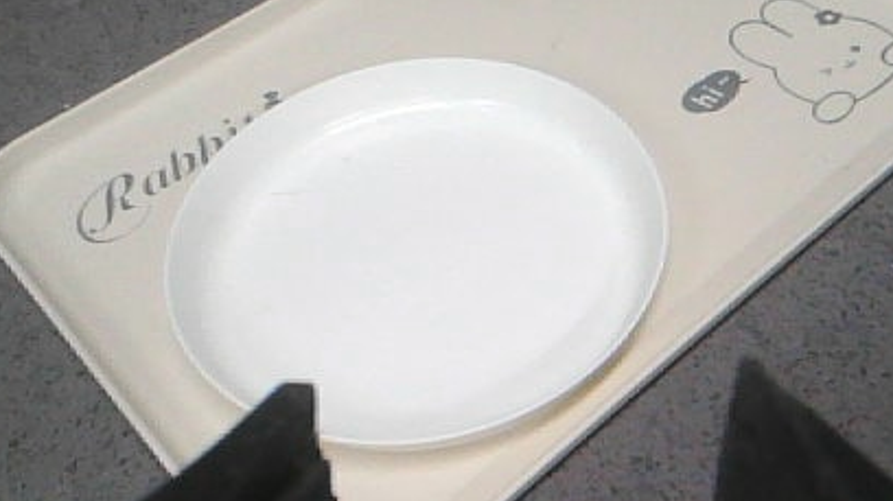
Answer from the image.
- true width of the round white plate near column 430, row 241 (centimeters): 18.0
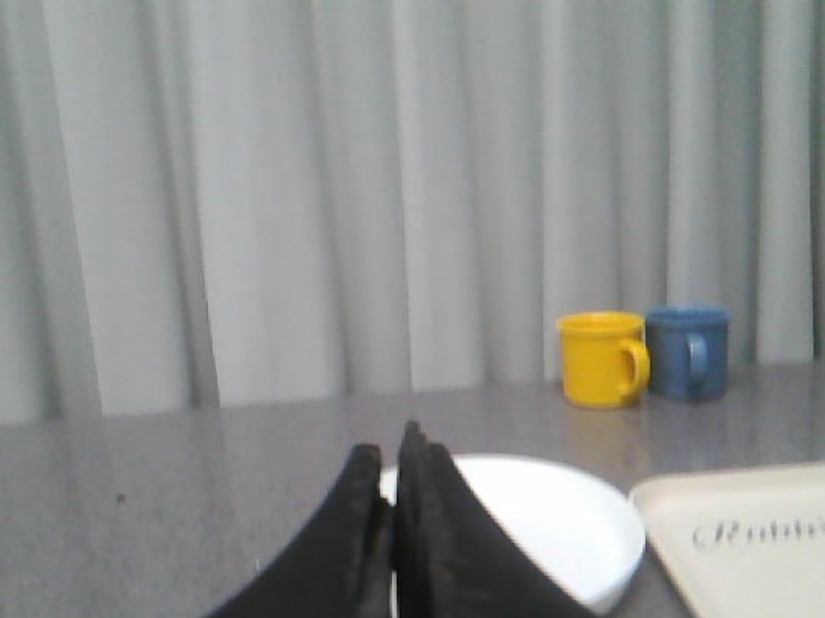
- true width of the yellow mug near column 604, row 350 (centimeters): 7.8
